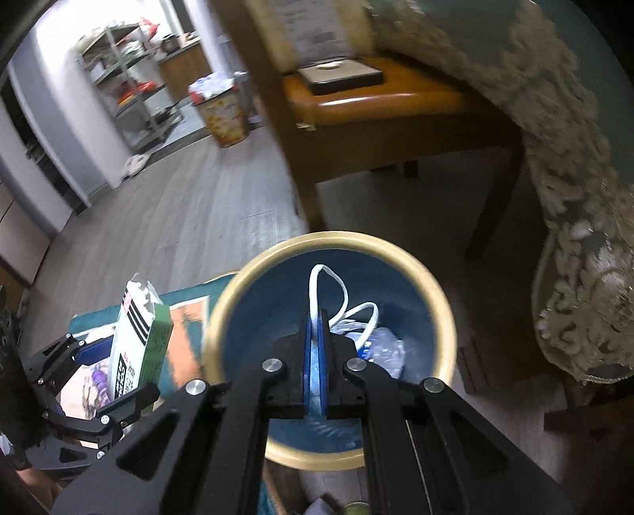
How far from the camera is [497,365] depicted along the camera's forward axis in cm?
35.9

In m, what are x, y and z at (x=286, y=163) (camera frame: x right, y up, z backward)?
(-0.027, 0.093, -0.222)

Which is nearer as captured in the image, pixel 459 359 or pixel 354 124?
pixel 354 124

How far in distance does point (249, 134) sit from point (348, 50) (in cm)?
102.8

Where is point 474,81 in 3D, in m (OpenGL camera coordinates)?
(0.156, 0.175, -0.150)

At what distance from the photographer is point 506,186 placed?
305 mm

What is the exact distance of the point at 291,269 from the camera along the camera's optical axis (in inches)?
12.22

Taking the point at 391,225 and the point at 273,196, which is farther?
the point at 273,196

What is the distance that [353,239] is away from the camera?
28.1 centimetres

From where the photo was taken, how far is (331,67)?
8.77 inches

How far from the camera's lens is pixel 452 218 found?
1.916 ft

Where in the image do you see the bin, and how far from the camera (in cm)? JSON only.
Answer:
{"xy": [444, 317], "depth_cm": 20.6}

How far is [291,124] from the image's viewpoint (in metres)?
0.188

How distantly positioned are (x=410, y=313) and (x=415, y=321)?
1.4 centimetres

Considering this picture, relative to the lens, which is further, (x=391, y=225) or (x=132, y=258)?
(x=132, y=258)

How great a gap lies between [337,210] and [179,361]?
1.823 ft

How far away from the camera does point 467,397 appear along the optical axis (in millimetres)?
346

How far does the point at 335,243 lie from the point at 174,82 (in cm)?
340.3
